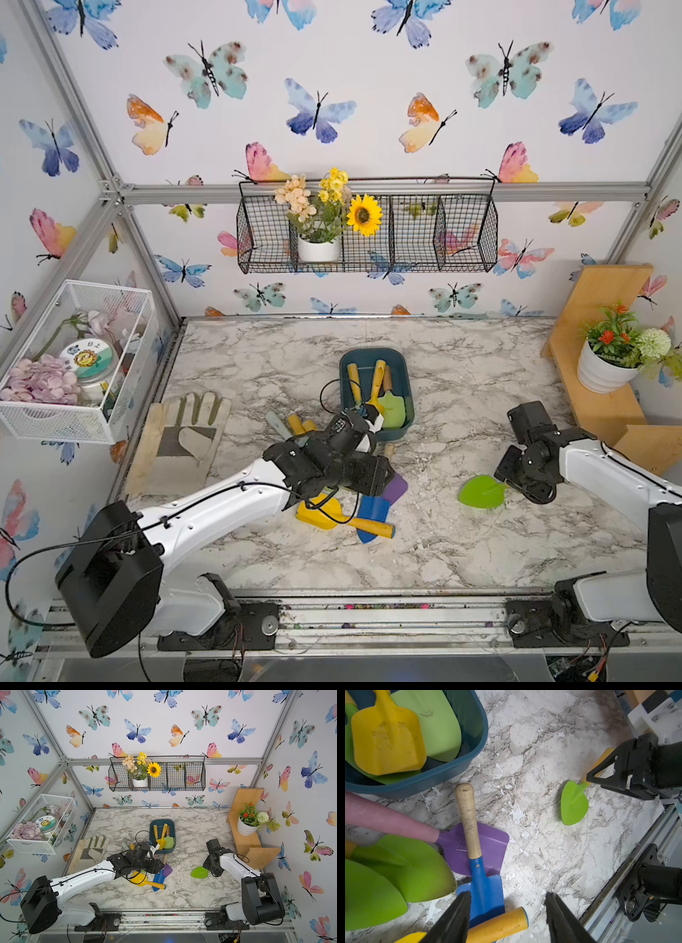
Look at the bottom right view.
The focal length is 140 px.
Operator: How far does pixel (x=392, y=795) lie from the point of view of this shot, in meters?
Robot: The camera sees pixel (x=392, y=795) at a depth of 0.143 m.
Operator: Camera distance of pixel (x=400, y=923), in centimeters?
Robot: Along the camera's viewing axis, pixel (x=400, y=923) is 15.7 cm out.
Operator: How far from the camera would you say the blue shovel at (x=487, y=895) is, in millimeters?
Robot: The blue shovel at (x=487, y=895) appears at a camera distance of 191 mm.
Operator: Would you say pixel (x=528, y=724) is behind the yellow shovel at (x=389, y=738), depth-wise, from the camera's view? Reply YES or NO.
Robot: YES
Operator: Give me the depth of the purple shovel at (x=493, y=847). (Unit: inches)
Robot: The distance from the camera to the purple shovel at (x=493, y=847) is 8.3 in.
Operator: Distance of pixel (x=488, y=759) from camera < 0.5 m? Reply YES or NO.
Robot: YES
